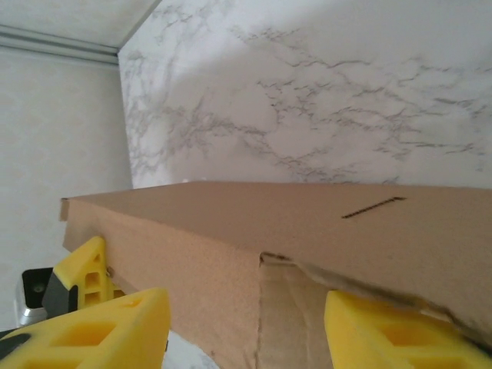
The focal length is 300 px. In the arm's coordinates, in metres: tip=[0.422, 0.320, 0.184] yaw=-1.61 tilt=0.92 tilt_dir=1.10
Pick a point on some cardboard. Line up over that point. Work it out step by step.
Cardboard: at (217, 242)
Where the gripper would land: (270, 295)
Error right in the image ≈ -0.025 m
Error up in the image ≈ 0.013 m
Image right, in the arm's axes = (cos(yaw), sin(yaw)) = (cos(-1.61), sin(-1.61)) = (-0.039, -0.999)
Image up, in the arm's axes = (-sin(yaw), cos(yaw)) = (0.999, -0.039)
Move = error right · image right + error up · image up = -0.025 · (-0.039, -0.999) + 0.013 · (0.999, -0.039) = (0.014, 0.024) m
Target = tip + move = (0.422, 0.320) + (0.014, 0.024) = (0.436, 0.344) m
Length of the move = √(0.014² + 0.024²) = 0.028 m
Lined up already (within 0.02 m)? 0.028 ≥ 0.02, so no
